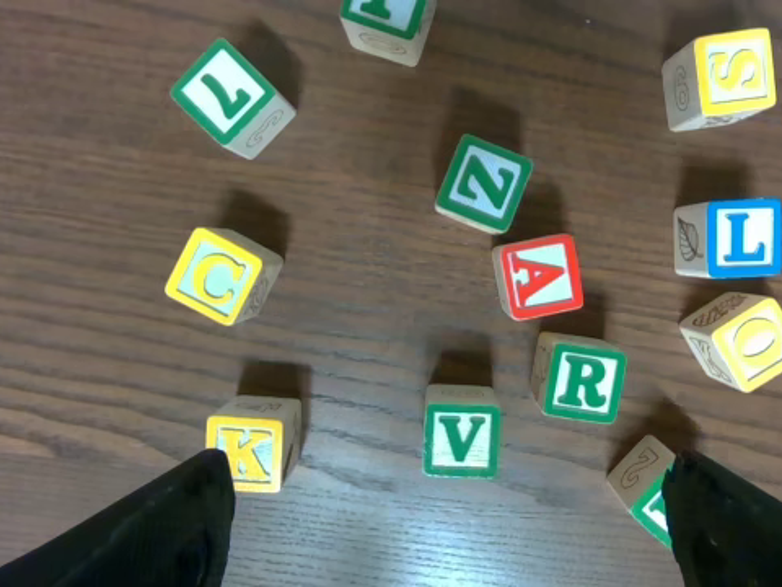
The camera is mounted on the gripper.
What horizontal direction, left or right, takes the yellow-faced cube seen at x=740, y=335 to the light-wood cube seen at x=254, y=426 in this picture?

left

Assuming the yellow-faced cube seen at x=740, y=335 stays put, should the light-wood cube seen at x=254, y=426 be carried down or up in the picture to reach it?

up

